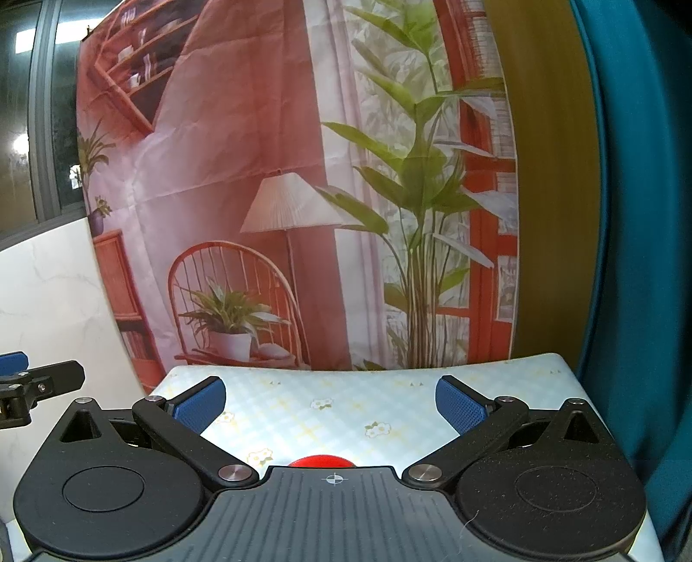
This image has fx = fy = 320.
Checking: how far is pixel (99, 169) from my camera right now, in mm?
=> Its depth is about 761 millimetres.
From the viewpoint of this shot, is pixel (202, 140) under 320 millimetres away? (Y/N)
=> N.
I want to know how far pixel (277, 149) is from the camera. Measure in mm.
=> Its depth is about 633 millimetres.
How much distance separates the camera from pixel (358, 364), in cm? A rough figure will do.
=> The camera is 79 centimetres from pixel (358, 364).
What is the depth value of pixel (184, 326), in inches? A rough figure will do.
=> Pixel (184, 326) sits about 35 inches away.
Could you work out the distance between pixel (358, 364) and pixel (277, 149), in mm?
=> About 539 millimetres.
